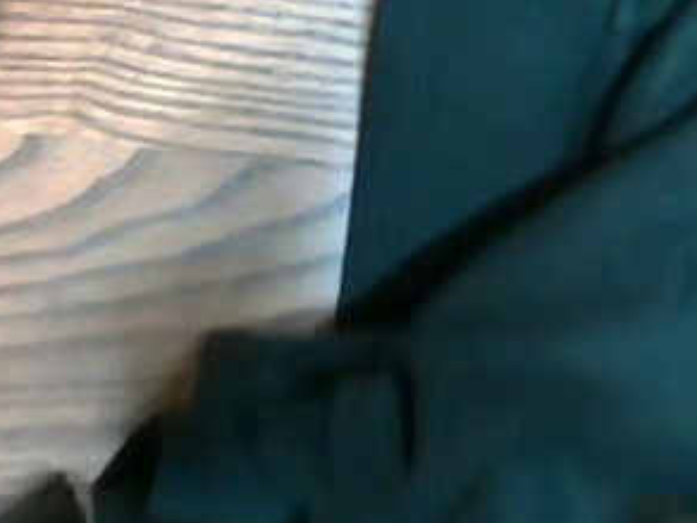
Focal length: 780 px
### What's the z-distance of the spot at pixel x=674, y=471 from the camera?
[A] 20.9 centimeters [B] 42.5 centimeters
A

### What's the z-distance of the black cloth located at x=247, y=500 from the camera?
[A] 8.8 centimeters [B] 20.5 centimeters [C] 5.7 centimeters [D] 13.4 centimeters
B

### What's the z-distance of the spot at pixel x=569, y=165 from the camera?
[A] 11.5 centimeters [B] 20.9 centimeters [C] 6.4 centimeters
B

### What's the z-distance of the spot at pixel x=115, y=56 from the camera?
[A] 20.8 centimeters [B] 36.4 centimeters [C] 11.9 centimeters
A

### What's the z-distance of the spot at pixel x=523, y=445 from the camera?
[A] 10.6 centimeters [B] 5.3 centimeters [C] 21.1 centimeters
C

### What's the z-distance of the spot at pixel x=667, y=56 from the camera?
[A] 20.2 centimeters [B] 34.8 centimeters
A

